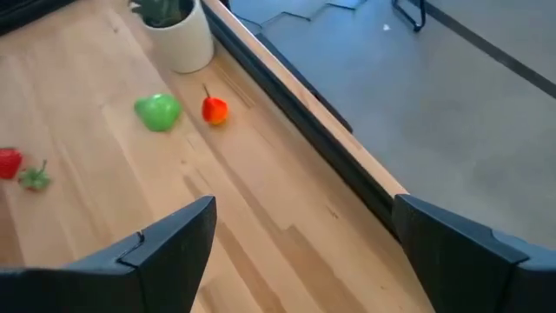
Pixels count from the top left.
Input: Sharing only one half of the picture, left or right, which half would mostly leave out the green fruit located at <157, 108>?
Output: right
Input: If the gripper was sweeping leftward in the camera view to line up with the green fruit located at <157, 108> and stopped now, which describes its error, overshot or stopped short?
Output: stopped short
